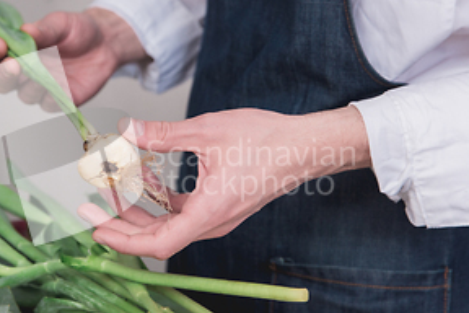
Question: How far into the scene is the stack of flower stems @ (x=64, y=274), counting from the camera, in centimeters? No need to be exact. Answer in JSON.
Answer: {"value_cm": 67}

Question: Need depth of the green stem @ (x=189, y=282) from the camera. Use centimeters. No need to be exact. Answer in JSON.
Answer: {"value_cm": 61}

